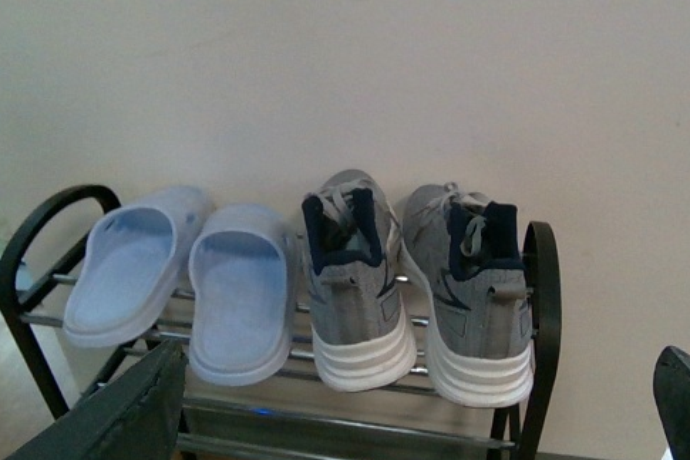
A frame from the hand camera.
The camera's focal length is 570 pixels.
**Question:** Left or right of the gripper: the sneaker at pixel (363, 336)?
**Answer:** left

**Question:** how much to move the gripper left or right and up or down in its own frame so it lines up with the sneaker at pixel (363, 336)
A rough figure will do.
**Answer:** left by 2 cm / down by 20 cm

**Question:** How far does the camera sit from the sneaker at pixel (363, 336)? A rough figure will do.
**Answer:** 42 cm

